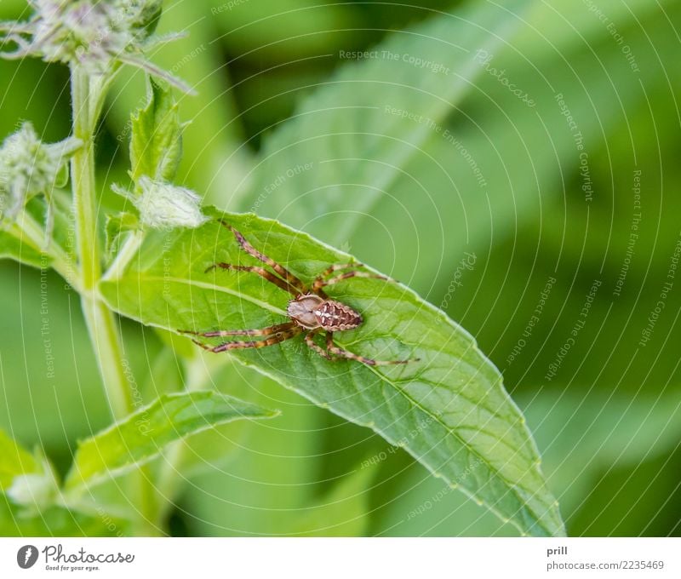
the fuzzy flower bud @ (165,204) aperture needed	0.5 centimeters.
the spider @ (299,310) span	2.7 centimeters.
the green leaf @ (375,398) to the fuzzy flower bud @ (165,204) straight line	3.2 centimeters.
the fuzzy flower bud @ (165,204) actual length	1.1 centimeters.
